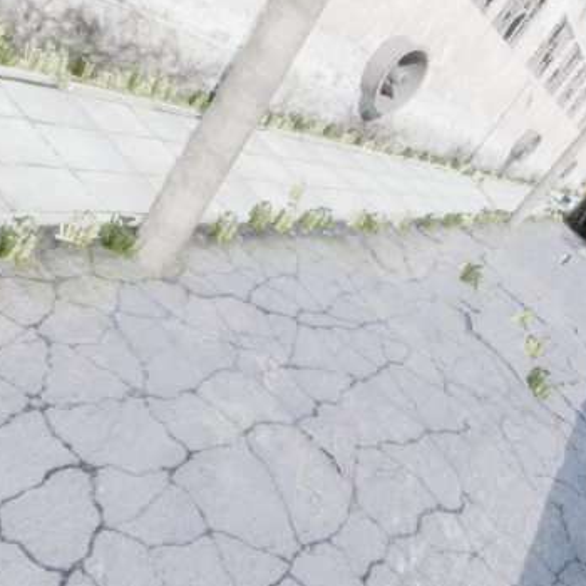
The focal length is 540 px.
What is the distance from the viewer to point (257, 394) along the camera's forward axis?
551cm

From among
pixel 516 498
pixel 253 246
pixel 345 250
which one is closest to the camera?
pixel 516 498

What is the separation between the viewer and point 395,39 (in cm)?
1338

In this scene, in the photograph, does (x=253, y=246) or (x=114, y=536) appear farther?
(x=253, y=246)

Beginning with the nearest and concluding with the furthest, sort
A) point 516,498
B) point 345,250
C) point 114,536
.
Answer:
point 114,536 → point 516,498 → point 345,250

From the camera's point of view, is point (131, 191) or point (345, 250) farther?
point (345, 250)

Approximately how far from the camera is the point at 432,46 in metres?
15.0

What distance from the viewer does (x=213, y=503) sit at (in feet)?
14.5

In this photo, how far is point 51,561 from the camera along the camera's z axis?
3628 millimetres

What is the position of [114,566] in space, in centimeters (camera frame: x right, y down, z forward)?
(-102, 162, 376)

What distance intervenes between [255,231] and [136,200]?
1740 millimetres

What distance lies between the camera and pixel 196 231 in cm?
722

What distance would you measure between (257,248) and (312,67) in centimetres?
672

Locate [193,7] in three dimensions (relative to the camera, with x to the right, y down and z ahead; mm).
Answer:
(-1702, -5020, 9253)

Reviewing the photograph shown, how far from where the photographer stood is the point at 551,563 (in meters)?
5.80

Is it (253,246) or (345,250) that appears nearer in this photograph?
(253,246)

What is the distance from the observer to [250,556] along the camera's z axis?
4228 millimetres

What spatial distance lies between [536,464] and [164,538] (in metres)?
5.25

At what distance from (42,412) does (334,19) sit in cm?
1046

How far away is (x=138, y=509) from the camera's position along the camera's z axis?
4099mm

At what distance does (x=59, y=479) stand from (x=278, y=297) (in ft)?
11.5

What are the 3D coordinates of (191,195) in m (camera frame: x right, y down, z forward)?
(-0.98, -1.03, 5.62)

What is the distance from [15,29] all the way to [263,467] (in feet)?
24.5
